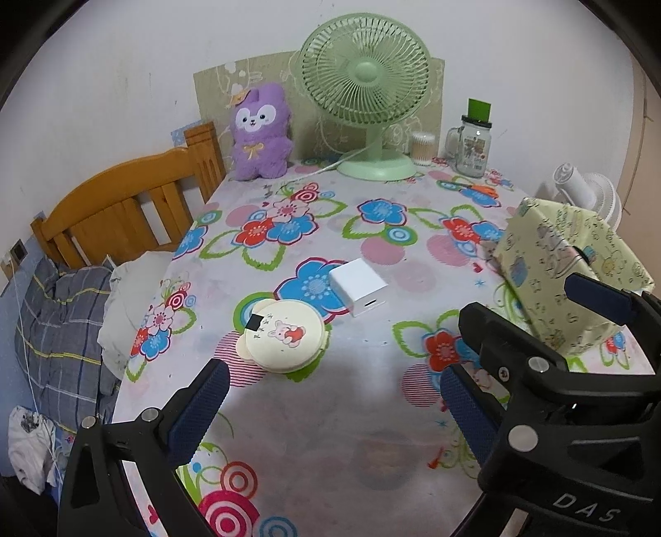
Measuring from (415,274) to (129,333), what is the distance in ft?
1.443

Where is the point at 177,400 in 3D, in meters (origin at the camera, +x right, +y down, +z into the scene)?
(-0.056, 0.040, 0.073)

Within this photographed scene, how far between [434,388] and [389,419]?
45mm

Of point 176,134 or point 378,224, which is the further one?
point 176,134

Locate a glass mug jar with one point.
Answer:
[474, 145]

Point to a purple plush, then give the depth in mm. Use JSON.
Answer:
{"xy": [260, 132], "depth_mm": 423}

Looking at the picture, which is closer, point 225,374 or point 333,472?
point 225,374

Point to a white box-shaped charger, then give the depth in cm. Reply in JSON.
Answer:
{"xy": [360, 288], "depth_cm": 22.8}

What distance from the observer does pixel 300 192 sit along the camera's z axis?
0.424 meters

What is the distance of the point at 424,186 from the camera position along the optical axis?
43.1 cm

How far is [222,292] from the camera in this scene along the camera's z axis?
26.6cm

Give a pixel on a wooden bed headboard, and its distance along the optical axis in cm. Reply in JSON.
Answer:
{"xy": [124, 207], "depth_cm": 53.2}

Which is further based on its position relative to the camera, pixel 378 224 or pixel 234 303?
pixel 378 224

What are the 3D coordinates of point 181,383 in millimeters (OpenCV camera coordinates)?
(-138, 86, 189)

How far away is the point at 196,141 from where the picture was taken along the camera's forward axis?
1.476 feet

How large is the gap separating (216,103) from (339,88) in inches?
13.16

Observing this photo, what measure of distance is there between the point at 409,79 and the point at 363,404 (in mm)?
429

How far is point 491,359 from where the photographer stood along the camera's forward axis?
0.231 feet

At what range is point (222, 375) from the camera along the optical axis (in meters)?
0.100

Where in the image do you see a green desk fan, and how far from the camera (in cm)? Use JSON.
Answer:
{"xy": [366, 91], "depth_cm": 29.8}

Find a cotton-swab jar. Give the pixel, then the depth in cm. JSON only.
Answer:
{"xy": [422, 148], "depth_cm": 48.9}

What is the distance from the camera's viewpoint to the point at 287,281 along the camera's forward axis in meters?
0.272

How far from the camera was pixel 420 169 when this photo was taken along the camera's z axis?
49.5 cm
